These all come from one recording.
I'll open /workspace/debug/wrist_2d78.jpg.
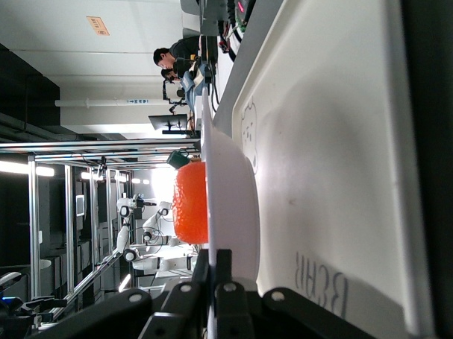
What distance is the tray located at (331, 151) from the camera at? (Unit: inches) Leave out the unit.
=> 6.2
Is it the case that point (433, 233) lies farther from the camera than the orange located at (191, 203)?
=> no
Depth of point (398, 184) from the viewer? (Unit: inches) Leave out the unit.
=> 4.2
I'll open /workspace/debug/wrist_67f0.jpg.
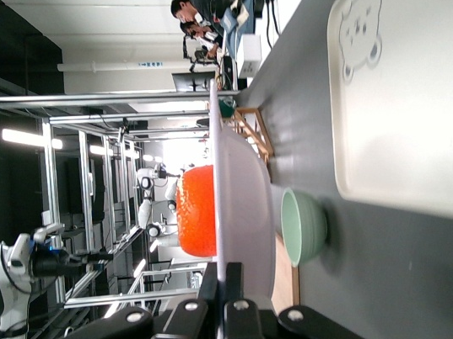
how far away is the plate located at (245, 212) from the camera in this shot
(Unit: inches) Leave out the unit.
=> 6.6
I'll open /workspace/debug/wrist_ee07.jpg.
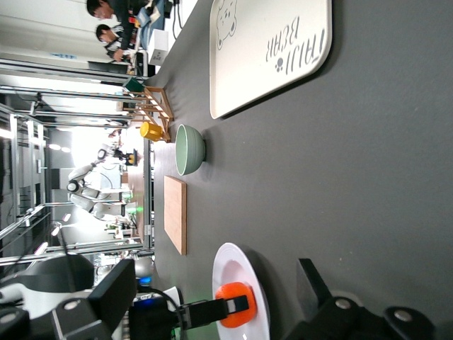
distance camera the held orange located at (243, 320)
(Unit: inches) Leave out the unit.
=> 16.6
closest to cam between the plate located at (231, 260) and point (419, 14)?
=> point (419, 14)
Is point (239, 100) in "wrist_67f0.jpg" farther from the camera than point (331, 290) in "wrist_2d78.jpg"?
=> yes
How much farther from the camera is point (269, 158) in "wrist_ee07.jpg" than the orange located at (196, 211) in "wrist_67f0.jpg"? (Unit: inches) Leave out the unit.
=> 8.3
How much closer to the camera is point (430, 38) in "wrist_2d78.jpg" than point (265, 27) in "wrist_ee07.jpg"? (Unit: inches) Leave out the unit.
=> 12.9
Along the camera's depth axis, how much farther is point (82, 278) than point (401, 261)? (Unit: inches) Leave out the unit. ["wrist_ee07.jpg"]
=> 4.6
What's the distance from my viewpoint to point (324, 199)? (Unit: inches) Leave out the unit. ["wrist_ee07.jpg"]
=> 12.2
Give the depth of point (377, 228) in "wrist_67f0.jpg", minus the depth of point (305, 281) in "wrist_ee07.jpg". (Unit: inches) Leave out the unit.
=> 9.8
